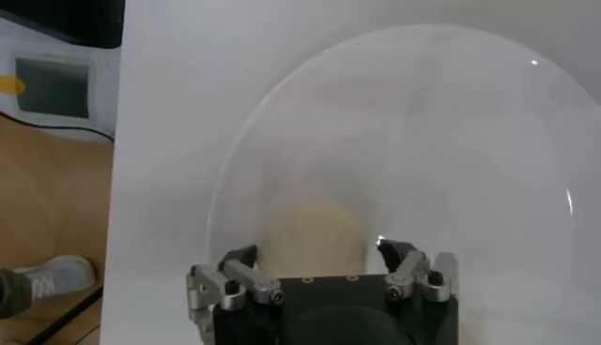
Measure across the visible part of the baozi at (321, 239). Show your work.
Actual span: about 7.7 cm
Opposite edges: (264, 239), (364, 239)
Span in pixels = 364 - 264 = 100 px
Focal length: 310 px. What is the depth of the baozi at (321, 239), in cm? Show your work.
Depth = focal length * actual span / span in pixels = 310 * 7.7 / 100 = 23.9 cm
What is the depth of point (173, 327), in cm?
23.0
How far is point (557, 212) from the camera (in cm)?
23.2
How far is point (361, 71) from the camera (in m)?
0.217
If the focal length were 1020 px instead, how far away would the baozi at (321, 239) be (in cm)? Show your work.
Depth = focal length * actual span / span in pixels = 1020 * 7.7 / 100 = 78.5 cm
